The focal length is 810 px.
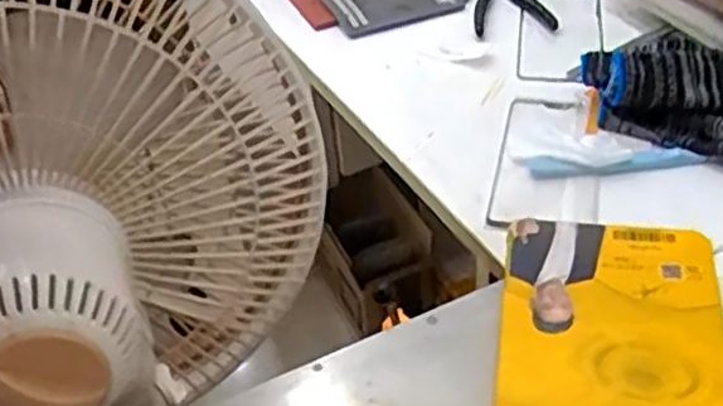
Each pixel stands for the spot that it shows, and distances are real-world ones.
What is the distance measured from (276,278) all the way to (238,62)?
0.470 ft

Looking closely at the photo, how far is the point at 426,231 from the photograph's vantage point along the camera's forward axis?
1.339 meters

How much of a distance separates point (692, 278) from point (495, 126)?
0.253 metres

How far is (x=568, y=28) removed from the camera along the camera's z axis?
0.713 m

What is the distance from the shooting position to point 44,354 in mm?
335

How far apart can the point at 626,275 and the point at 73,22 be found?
0.292 m

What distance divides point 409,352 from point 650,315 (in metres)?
0.118

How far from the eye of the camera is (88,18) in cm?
39.8

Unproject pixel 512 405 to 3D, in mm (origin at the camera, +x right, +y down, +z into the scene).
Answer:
(66, 89, 352)

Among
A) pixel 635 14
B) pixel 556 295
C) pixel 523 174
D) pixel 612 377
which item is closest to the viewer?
pixel 612 377

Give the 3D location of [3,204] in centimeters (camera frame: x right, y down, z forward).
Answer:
(-16.7, 0.1, 39.6)

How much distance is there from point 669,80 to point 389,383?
339 mm

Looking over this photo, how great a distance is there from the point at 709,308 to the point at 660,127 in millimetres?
237

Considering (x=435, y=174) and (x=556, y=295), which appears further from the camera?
(x=435, y=174)

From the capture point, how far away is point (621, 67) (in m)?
0.582

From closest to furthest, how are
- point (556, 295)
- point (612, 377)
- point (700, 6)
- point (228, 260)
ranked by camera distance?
1. point (612, 377)
2. point (556, 295)
3. point (228, 260)
4. point (700, 6)

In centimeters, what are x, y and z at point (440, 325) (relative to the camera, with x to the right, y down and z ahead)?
(3.9, 6.1, 40.2)

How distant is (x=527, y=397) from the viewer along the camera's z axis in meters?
0.351

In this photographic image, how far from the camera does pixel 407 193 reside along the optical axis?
4.501 ft

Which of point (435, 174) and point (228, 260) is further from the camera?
point (435, 174)

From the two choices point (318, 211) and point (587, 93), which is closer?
point (318, 211)

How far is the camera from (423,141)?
61.3 centimetres

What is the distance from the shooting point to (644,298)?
387 mm
